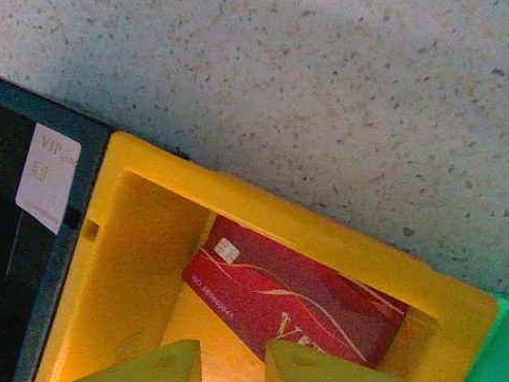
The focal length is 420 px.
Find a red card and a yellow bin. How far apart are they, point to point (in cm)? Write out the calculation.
Red card: at (271, 292), depth: about 18.4 cm
Yellow bin: at (127, 303), depth: about 17.3 cm
Offset across the image: about 6.1 cm
Depth offset = 18.4 - 17.3 = 1.1 cm
Total distance = sqrt(offset across the image^2 + depth offset^2) = sqrt(6.1^2 + 1.1^2) = 6.2 cm
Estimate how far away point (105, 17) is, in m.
0.23
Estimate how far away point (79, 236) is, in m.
0.14
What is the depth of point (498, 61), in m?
0.16
